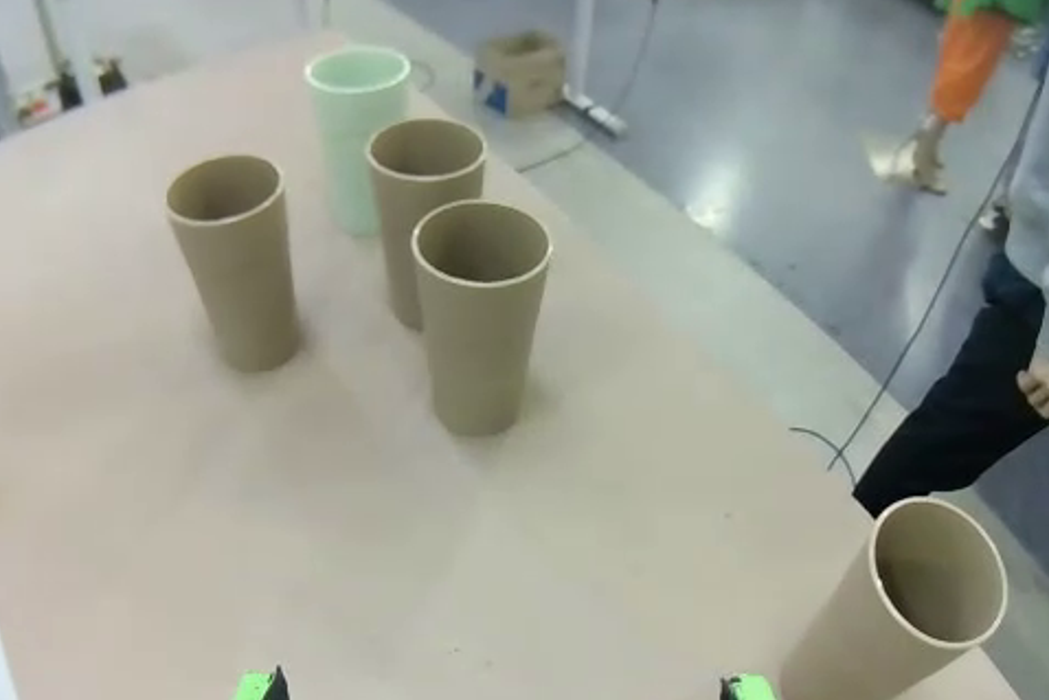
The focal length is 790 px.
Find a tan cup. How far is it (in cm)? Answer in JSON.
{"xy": [483, 253], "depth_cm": 53.8}
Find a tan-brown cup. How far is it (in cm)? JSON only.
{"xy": [200, 198], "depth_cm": 55.6}
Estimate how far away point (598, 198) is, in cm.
226.5
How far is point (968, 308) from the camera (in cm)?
203.9
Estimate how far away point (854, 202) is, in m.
2.309
